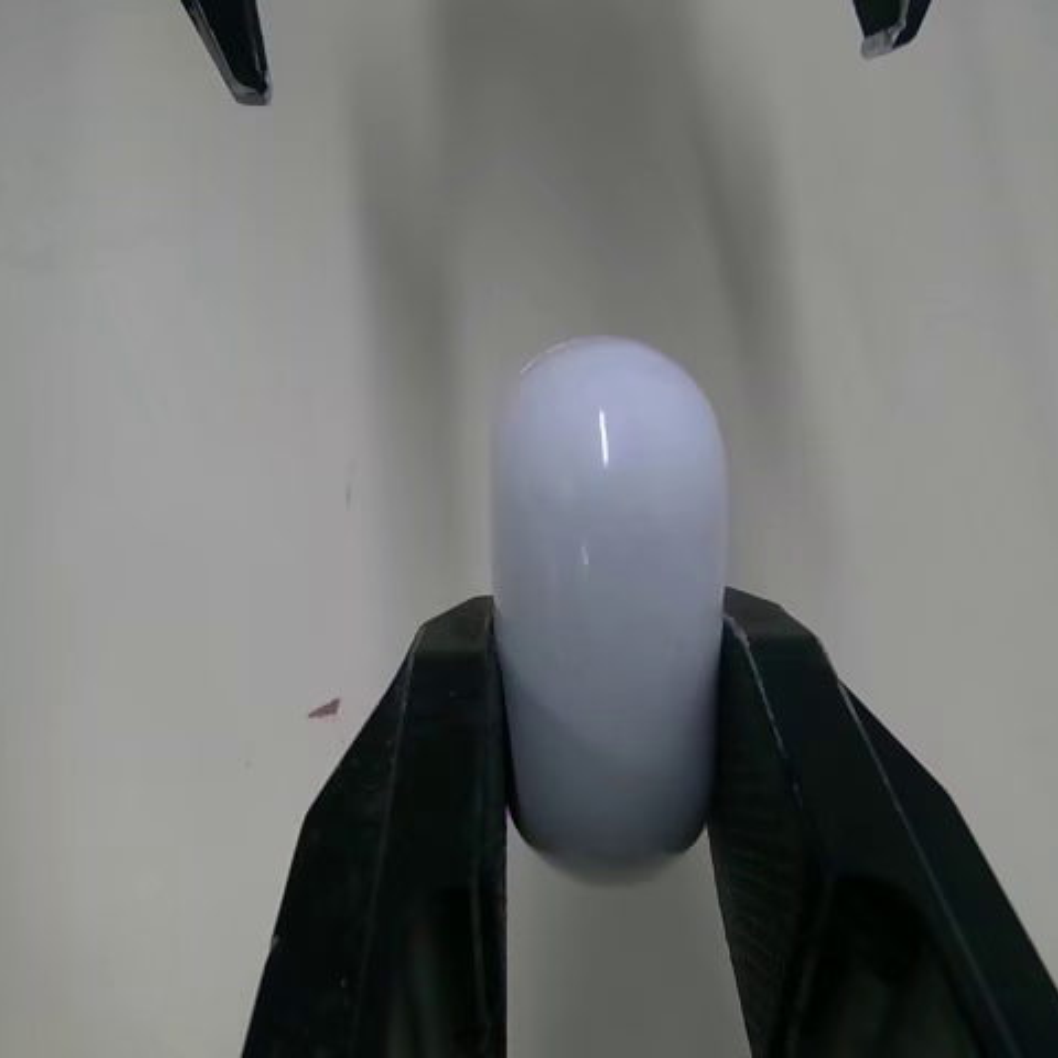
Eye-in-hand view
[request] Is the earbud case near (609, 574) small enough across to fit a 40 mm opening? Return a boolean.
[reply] True
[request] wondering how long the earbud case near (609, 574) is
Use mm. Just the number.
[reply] 49
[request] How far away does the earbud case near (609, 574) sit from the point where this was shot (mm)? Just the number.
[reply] 71
